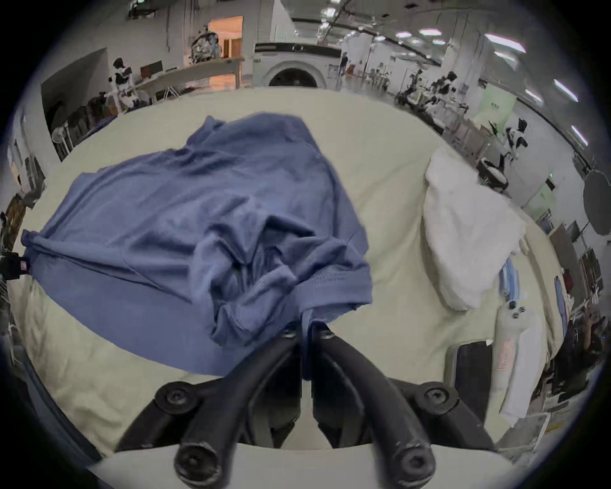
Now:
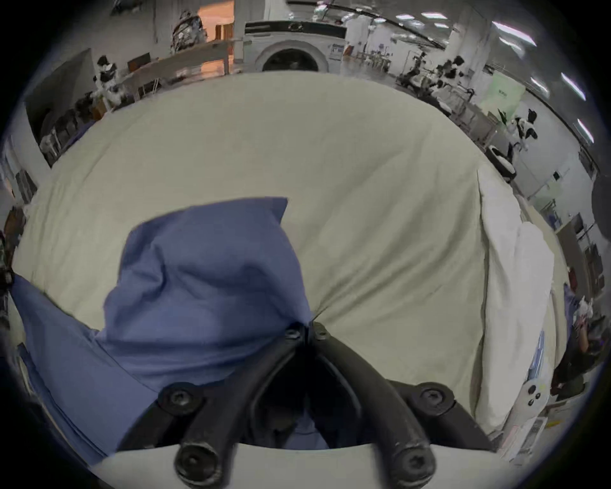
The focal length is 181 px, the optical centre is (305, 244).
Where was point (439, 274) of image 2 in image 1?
[378, 187]
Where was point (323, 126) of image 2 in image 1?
[310, 122]
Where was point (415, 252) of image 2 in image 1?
[360, 175]
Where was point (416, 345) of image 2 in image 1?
[361, 213]
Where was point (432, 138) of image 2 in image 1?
[395, 132]
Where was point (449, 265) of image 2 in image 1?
[387, 185]
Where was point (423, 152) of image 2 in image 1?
[382, 138]
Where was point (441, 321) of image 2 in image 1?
[380, 207]
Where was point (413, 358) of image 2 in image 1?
[360, 220]
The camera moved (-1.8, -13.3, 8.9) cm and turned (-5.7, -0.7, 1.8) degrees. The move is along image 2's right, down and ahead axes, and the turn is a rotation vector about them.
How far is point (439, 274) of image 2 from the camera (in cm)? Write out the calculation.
Same point in image 1: (378, 187)
Lens distortion: too large to triangulate
Depth ≈ 13.1 cm
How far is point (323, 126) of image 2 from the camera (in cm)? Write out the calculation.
Same point in image 1: (310, 122)
Lens distortion: too large to triangulate
Depth ≈ 21.5 cm
